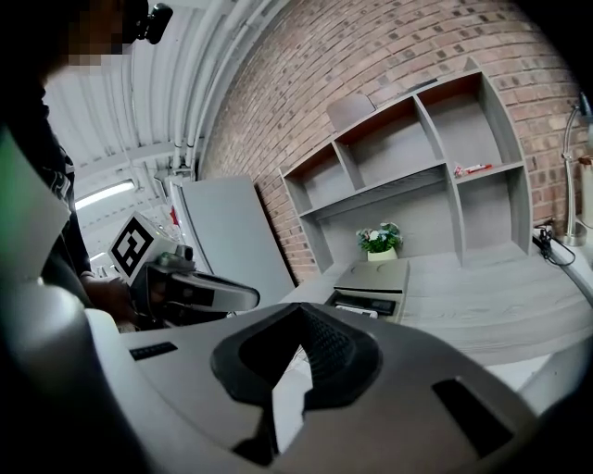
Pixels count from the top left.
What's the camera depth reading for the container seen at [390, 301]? 329 mm.
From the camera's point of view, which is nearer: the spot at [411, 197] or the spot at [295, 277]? The spot at [411, 197] is closest.
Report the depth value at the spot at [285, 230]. It's 1039 mm away.
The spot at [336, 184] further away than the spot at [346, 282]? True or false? True.
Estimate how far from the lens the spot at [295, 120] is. It's about 653 mm away.
